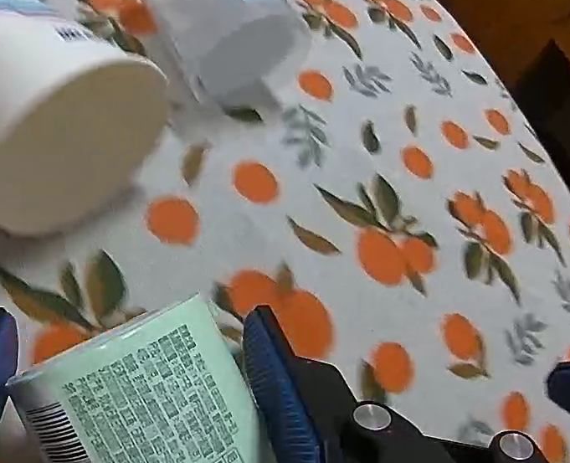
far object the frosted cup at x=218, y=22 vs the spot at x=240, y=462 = the frosted cup at x=218, y=22
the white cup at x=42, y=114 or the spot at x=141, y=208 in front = the white cup at x=42, y=114
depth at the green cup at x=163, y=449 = 8.6 cm
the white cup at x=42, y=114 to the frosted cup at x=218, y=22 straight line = 9.4 cm
